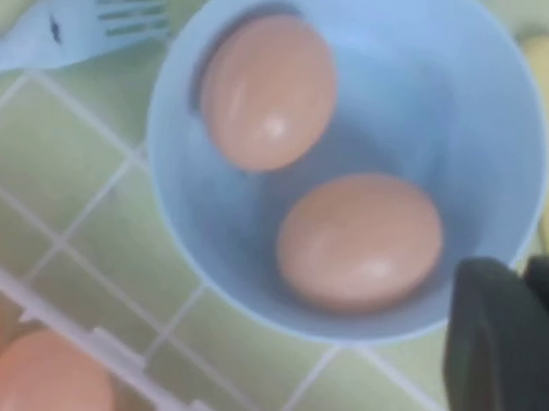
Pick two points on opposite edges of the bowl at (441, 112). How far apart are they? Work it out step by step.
Real span ≈ 12.4 cm
Edges: (198, 270), (493, 18)
Apparent span = sqrt((493 - 198)^2 + (270 - 18)^2) = 388 px
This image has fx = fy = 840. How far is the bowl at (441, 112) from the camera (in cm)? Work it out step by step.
Depth = focal length * real span / apparent span = 840 * 12.4 / 388 = 26.8 cm
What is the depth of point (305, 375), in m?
0.296
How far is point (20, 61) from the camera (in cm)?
30.5
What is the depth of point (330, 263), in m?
0.269
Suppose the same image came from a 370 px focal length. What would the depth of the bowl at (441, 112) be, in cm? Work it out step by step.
Depth = focal length * real span / apparent span = 370 * 12.4 / 388 = 11.8 cm
